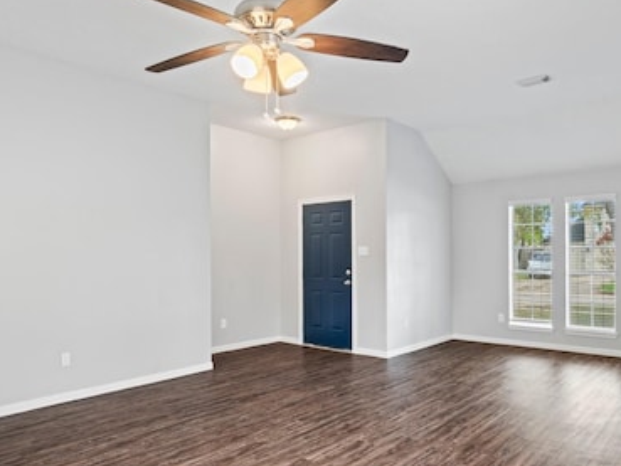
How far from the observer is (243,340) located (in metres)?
7.19

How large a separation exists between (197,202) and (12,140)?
73.3 inches

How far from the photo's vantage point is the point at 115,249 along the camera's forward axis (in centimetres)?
499

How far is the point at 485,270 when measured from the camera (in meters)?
7.55

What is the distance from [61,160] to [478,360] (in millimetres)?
5048

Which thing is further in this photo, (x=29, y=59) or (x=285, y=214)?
(x=285, y=214)

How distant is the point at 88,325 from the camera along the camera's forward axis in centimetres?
477

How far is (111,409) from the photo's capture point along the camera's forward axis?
172 inches

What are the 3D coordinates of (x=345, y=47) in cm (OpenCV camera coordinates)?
(19, -99, 282)

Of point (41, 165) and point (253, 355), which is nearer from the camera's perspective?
point (41, 165)

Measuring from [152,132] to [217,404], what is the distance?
278cm

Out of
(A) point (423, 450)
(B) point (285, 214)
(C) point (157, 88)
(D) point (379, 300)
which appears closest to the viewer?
(A) point (423, 450)

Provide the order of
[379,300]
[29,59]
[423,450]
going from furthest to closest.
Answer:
[379,300]
[29,59]
[423,450]

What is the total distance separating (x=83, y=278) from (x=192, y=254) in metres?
1.20

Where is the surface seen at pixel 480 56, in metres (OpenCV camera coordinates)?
(1.43, -1.47, 4.38)

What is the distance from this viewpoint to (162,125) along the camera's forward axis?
17.8 feet

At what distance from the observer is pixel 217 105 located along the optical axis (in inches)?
233

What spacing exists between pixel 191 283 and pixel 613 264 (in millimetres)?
5236

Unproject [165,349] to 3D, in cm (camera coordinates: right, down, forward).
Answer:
(-150, 121, 534)

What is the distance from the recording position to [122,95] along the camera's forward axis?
5.10 metres

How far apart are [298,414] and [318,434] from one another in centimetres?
49

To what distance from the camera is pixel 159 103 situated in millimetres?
5395

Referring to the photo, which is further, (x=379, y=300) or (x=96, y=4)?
(x=379, y=300)
